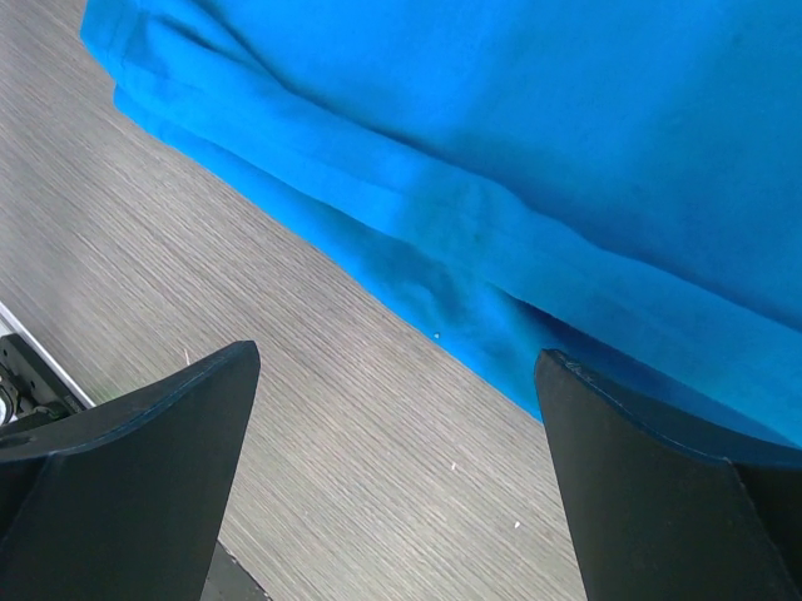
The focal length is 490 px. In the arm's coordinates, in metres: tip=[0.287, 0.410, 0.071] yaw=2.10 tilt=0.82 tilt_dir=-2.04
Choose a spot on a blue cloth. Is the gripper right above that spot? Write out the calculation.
Blue cloth: at (567, 174)
Where the gripper would land: (453, 326)
Offset right in the image ≈ 0.037 m
Offset up in the image ≈ 0.056 m
Image right, in the arm's axes = (cos(yaw), sin(yaw)) = (cos(2.10), sin(2.10)) = (-0.505, 0.863)
Image up, in the arm's axes = (-sin(yaw), cos(yaw)) = (-0.863, -0.505)
Move = offset right × image right + offset up × image up = 0.037 × (-0.505, 0.863) + 0.056 × (-0.863, -0.505) = (-0.067, 0.004) m
New position = tip + move = (0.287, 0.410) + (-0.067, 0.004) = (0.220, 0.414) m
Length of the move = √((-0.067)² + 0.004²) = 0.067 m
Lined up (within 0.02 m)? 0.067 ≥ 0.02, so no
